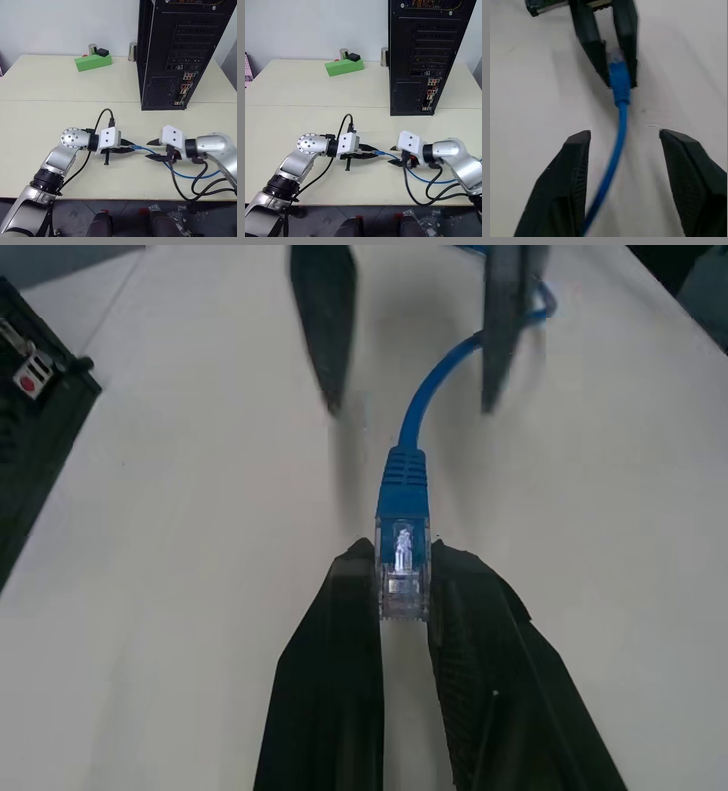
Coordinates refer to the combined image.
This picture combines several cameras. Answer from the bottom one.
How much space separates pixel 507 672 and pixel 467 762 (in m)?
0.01

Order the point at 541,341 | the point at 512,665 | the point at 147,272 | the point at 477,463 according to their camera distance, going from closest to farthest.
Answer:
the point at 512,665
the point at 477,463
the point at 541,341
the point at 147,272

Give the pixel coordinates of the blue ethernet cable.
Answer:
[404, 501]

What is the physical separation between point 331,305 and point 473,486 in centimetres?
8.9

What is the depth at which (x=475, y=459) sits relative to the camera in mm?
186

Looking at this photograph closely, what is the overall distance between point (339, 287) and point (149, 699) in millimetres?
148

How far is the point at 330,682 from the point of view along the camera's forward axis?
0.06 metres

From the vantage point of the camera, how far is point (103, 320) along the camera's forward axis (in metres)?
0.39

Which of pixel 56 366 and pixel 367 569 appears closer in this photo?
pixel 367 569

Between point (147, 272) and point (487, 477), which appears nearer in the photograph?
point (487, 477)

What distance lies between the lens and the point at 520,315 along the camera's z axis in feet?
0.34

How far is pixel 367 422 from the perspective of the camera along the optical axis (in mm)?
213

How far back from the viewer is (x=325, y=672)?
6.4 cm

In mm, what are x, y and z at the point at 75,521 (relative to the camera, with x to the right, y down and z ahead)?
(-153, -1, 237)

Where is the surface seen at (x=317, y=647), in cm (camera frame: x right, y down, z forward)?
(-0.7, 1.9, 6.7)

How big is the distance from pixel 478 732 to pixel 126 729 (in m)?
0.14

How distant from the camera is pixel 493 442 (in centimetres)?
18.8

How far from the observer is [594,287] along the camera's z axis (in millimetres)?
237
